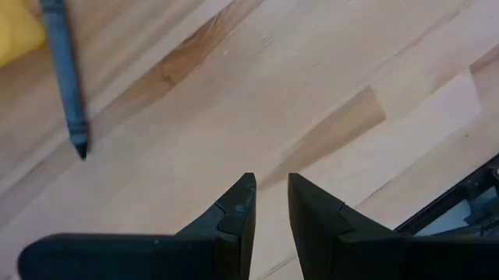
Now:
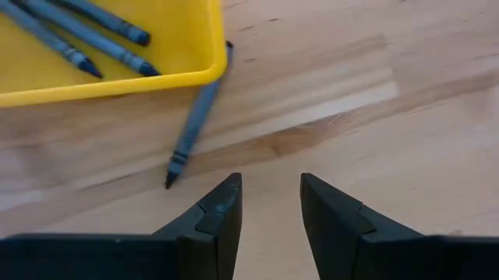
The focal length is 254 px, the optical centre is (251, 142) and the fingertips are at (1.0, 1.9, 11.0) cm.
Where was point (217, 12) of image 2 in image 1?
out of view
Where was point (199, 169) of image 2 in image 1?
[104, 129]
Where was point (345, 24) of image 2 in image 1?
out of view
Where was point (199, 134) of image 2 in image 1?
[85, 94]
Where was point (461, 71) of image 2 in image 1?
out of view
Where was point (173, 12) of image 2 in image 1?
out of view
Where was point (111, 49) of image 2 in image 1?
out of view
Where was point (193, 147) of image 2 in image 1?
[87, 110]
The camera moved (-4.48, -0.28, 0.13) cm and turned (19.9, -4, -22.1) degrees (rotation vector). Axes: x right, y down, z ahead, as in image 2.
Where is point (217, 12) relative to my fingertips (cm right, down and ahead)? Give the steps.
In image 1: out of view, so can't triangulate
Estimated depth ≈ 9.1 cm
Right of the camera = (x - centre x) · depth / focal length = (217 - 251) · 9.1 / 254 = -1.2 cm
Down from the camera = (y - centre y) · depth / focal length = (12 - 142) · 9.1 / 254 = -4.7 cm
From the fingertips = (right, down, depth) - fingertips = (-1.2, -4.7, 9.1) - (1.0, 1.9, 11.0) = (-2.2, -6.6, -1.9) cm
Would the fingertips close on that exact spot? no
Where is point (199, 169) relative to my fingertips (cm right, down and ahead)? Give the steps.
In image 1: (104, 129)
Lens distortion: small
Without the rotation = (104, 129) rotated by (-19.9, 4, 22.1) degrees = (124, 165)
Disparity in x = 124 - 199 = -75 px
Pixels from centre = 124 - 251 = -127 px
Depth = (focal length · move right - pixels from centre · move ahead) / disparity = (254 · (-4.48) - (-127) · 0.13) / (-75) = (-1137.92 - (-16.51)) / (-75) = -1121.41 / (-75) = 15.0 cm
Right of the camera = (x - centre x) · depth / focal length = (199 - 251) · 15.0 / 254 = -3.1 cm
Down from the camera = (y - centre y) · depth / focal length = (169 - 142) · 15.0 / 254 = 1.6 cm
From the fingertips = (right, down, depth) - fingertips = (-3.1, 1.6, 15.0) - (1.0, 1.9, 11.0) = (-4.1, -0.3, 4.0) cm
Would the fingertips close on that exact spot? no
